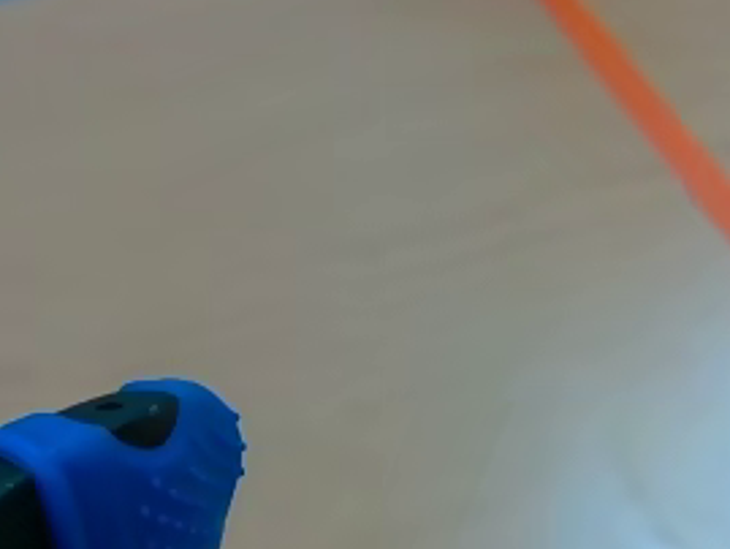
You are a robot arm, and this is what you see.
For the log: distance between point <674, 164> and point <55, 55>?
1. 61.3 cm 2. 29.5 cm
2

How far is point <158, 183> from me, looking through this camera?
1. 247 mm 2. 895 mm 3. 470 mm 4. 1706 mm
3

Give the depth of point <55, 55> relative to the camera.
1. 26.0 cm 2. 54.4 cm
2

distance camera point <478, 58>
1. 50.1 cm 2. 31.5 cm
1

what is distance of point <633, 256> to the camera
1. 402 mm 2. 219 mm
1

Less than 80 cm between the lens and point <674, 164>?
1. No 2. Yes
2

